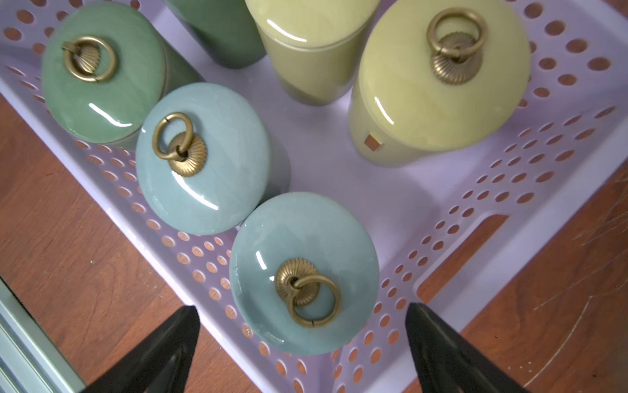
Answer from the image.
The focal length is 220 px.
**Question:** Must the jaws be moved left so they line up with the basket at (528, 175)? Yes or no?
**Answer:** no

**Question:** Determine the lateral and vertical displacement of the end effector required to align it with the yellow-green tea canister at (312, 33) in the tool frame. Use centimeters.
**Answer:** Aligning the claw with the yellow-green tea canister at (312, 33) in gripper coordinates takes 0.3 centimeters right and 10.6 centimeters up.

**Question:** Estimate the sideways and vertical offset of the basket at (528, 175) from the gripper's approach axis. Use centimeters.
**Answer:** Aligning the claw with the basket at (528, 175) in the tool frame takes 13.7 centimeters right and 3.7 centimeters up.

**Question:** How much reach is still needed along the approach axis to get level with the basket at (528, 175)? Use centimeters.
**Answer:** It's 6.5 centimeters.

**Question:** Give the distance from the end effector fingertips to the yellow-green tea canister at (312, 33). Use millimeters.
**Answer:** The yellow-green tea canister at (312, 33) is 130 millimeters away.

